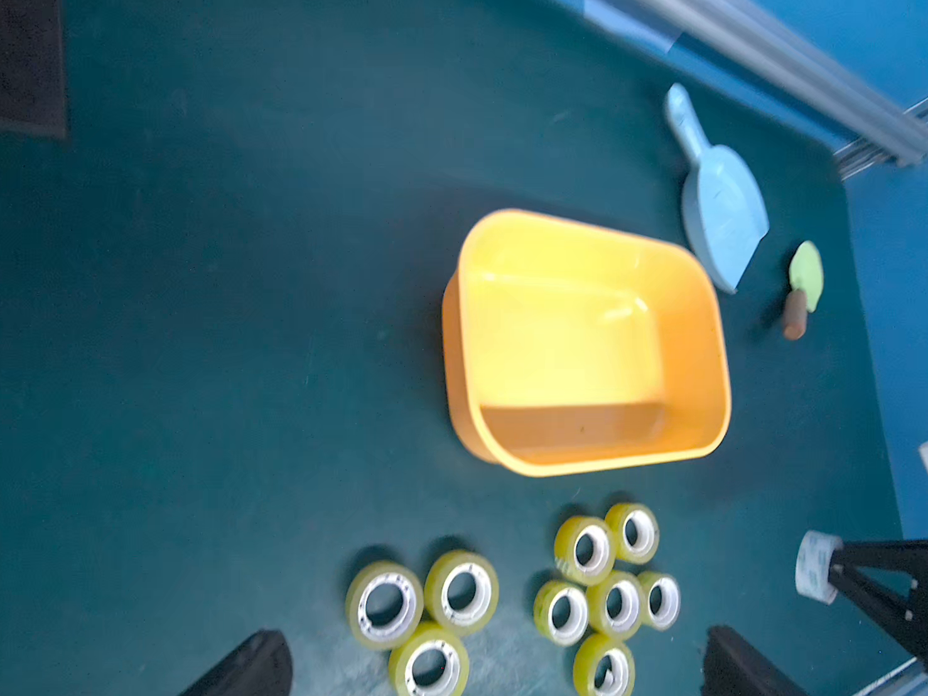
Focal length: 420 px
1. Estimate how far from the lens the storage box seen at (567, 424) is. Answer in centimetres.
34.4 cm.
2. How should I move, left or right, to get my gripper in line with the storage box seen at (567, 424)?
Right.
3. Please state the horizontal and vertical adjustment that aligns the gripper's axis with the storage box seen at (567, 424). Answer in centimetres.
5.7 cm to the right / 9.4 cm down.
